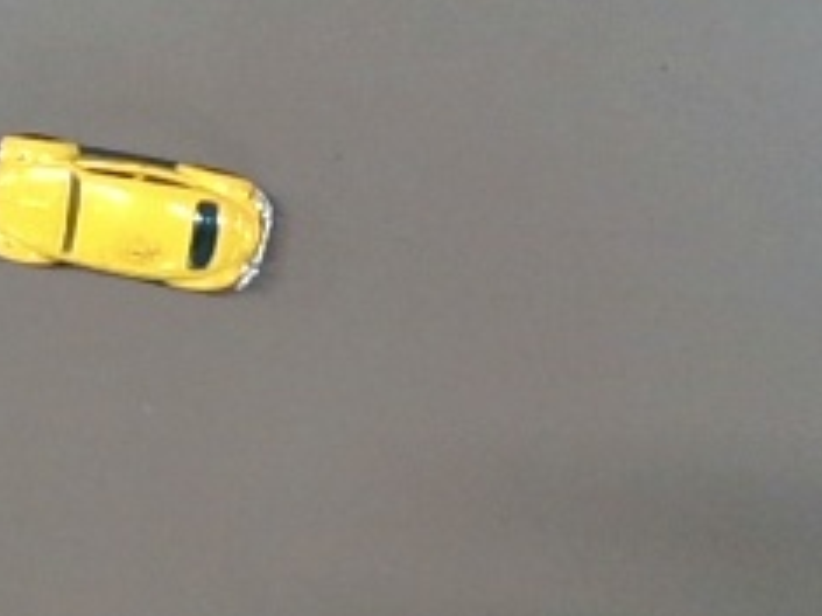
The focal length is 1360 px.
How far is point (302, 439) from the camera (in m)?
0.549
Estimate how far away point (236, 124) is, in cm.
52.5
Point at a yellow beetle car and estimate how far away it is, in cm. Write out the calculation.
Pixel: (117, 211)
Edge pixels: (117, 275), (137, 154)
Apparent size = √((137 - 117)² + (275 - 154)²) = 123 px
Actual size ≈ 4.7 cm
Depth = focal length · actual size / apparent size = 1360 · 4.7 / 123 = 52.0 cm
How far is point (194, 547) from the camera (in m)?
0.560
